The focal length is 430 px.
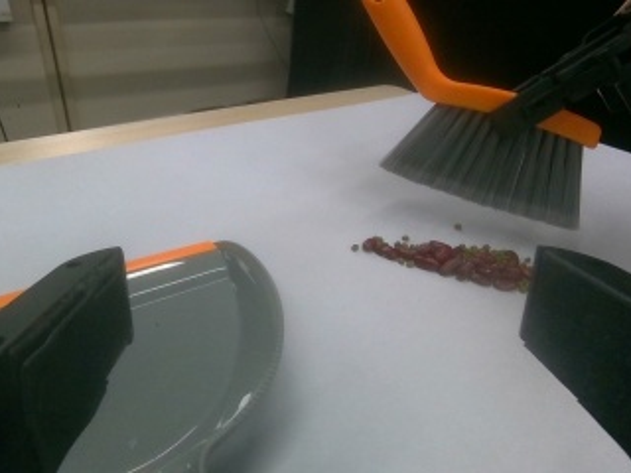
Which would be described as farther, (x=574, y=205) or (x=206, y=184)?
(x=206, y=184)

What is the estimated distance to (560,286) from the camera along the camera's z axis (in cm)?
8.3

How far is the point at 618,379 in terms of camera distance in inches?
2.86

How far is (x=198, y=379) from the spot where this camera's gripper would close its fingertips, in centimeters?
12.0

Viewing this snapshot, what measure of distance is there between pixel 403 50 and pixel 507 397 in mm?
225

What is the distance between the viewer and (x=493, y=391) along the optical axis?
222 millimetres

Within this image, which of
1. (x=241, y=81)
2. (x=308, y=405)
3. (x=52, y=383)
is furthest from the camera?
(x=241, y=81)

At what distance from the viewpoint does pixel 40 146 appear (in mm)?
415

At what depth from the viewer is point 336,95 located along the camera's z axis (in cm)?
66.1

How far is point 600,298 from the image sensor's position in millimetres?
75

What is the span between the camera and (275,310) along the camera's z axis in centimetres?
24.5

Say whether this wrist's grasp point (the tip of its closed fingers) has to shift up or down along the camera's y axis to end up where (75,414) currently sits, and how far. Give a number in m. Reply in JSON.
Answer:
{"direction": "down", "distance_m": 0.021}

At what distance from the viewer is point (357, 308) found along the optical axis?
0.26 metres

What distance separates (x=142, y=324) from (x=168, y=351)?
2.3cm

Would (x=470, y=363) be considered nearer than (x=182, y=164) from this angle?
Yes

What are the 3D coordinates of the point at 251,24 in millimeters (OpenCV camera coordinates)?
(-237, -777, 1549)

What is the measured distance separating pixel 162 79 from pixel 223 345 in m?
1.47

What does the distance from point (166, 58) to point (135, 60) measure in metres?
0.11

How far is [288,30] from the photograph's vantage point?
1.65 meters

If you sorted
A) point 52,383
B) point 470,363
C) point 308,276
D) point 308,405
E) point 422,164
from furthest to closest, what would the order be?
point 422,164 → point 308,276 → point 470,363 → point 308,405 → point 52,383

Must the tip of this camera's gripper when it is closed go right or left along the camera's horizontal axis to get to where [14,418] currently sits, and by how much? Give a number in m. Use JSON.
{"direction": "left", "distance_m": 0.041}

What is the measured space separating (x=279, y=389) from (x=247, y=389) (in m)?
0.01

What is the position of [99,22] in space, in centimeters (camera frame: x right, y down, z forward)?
(-66.3, -65.7, 125.9)

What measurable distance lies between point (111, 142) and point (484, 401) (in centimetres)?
41.4

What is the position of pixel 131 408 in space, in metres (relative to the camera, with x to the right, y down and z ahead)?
(-0.081, 0.076, 0.182)

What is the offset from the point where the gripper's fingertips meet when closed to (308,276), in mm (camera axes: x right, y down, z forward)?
(-6, 18, 162)

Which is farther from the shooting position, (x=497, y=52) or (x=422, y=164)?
(x=497, y=52)
